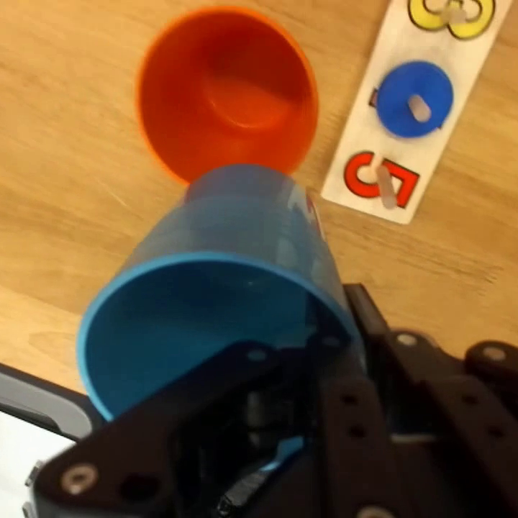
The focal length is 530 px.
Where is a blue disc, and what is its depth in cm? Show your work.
Pixel: (418, 78)
Edge pixels: (396, 67), (432, 130)
Size in pixels = √((432 − 396)² + (130 − 67)²) = 73 px
Real size ≈ 3.7 cm
Distance = focal length × real size ÷ size in pixels = 530 × 3.7 ÷ 73 = 26.9 cm
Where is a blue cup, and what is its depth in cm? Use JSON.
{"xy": [150, 326], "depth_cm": 17.5}
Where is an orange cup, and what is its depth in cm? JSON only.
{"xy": [226, 96], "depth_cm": 29.9}
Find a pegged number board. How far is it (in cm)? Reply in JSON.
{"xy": [437, 33], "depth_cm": 26.5}
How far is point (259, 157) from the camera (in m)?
0.289
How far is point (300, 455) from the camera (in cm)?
9.3
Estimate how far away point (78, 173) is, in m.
0.337
